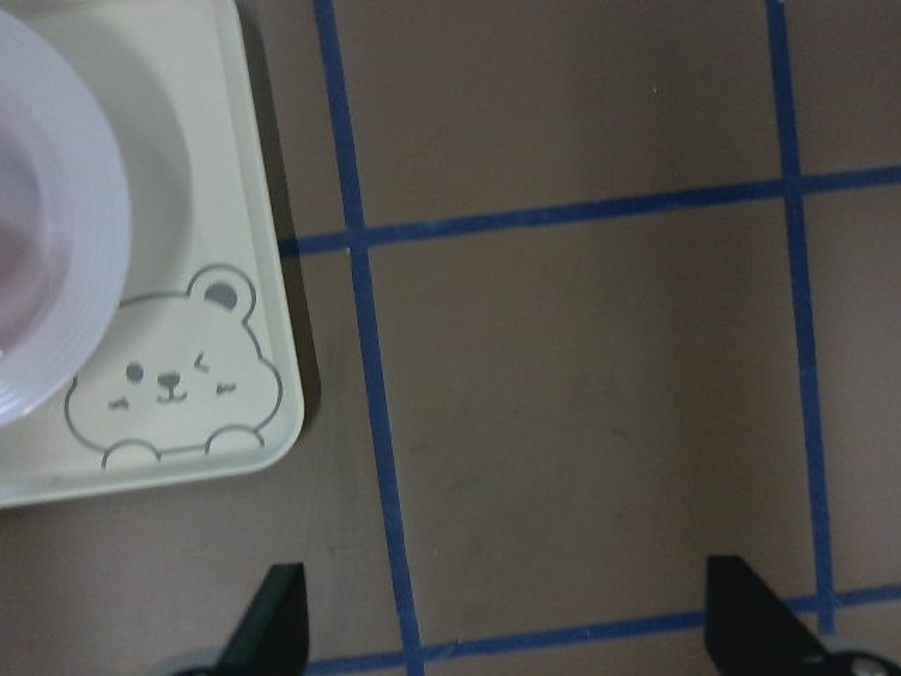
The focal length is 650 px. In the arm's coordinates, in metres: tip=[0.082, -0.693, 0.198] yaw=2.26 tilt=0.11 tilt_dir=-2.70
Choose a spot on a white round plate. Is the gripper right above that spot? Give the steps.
White round plate: at (64, 183)
Spot straight below the gripper: (467, 440)
Gap right in the image ≈ -0.207 m
Gap up in the image ≈ 0.142 m
Image right, in the arm's axes = (cos(yaw), sin(yaw)) = (cos(2.26), sin(2.26)) = (-0.636, 0.772)
Image up, in the arm's axes = (-sin(yaw), cos(yaw)) = (-0.772, -0.636)
Move = gap right × image right + gap up × image up = -0.207 × (-0.636, 0.772) + 0.142 × (-0.772, -0.636) = (0.022, -0.250) m
Target = tip + move = (0.082, -0.693) + (0.022, -0.250) = (0.104, -0.943) m
Distance to move = √(0.022² + (-0.250)²) = 0.251 m
Lined up (within 0.02 m)? 0.251 ≥ 0.02, so no
